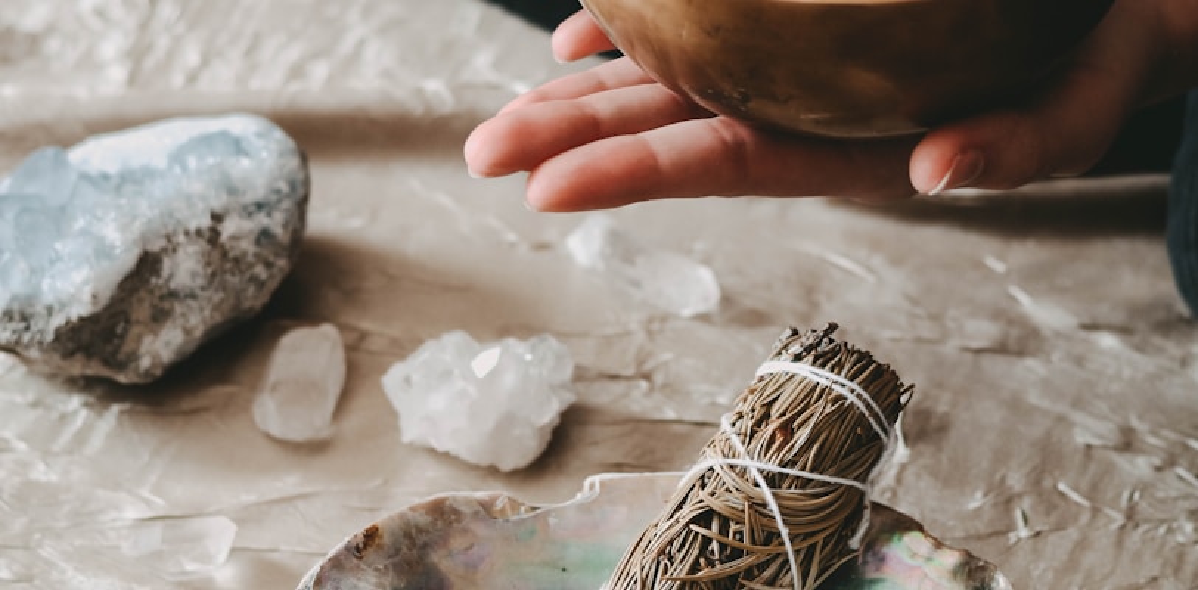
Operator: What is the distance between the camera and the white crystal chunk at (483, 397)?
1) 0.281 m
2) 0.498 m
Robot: 2)
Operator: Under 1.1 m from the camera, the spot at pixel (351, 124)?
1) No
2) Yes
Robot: 2)
